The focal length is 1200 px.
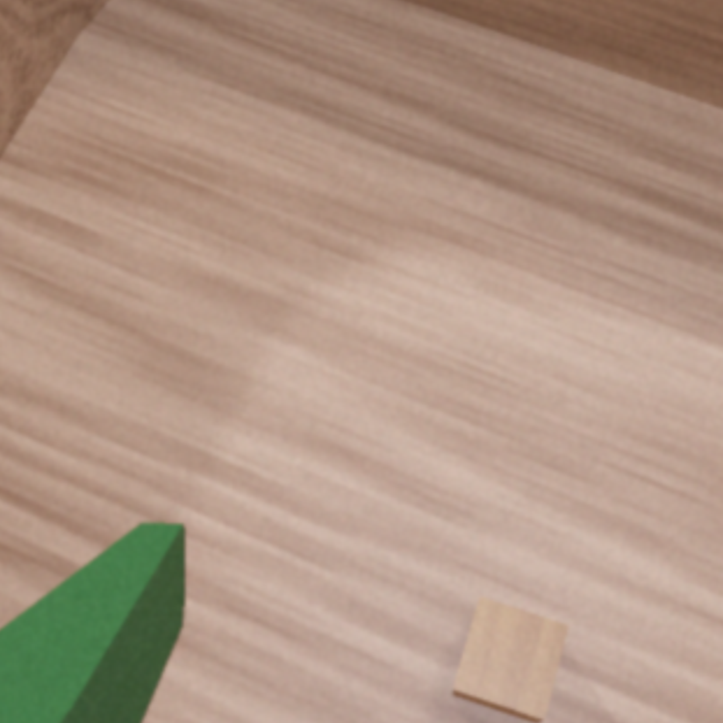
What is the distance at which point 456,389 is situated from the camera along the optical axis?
0.25m

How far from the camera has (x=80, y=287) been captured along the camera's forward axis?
264 millimetres

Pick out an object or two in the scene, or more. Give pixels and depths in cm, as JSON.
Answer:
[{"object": "block", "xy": [510, 661], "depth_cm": 21.7}, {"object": "bin", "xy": [410, 328], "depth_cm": 25.6}]

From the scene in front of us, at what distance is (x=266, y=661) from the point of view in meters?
0.24

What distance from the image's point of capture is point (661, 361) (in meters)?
0.25

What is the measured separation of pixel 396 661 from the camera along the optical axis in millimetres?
234

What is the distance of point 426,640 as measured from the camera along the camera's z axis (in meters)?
0.23

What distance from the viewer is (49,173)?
27.4 centimetres
